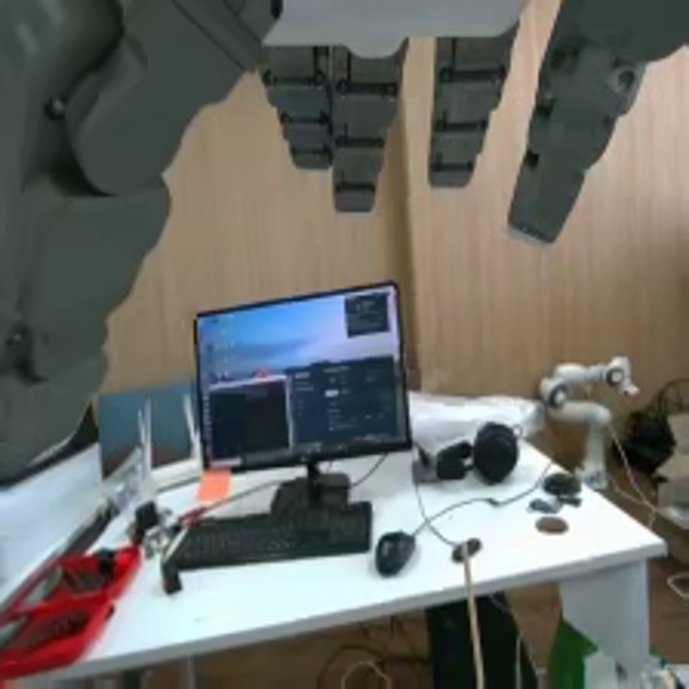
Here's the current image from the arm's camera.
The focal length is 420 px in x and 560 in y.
Please, the length of the monitor? Answer in centimeters. Answer: 51.4 cm
Compute the depth of the keyboard in camera coordinates. Answer in centimeters. Answer: 89.7 cm
What depth does the camera see the monitor at? Answer in centimeters. Answer: 107.0 cm
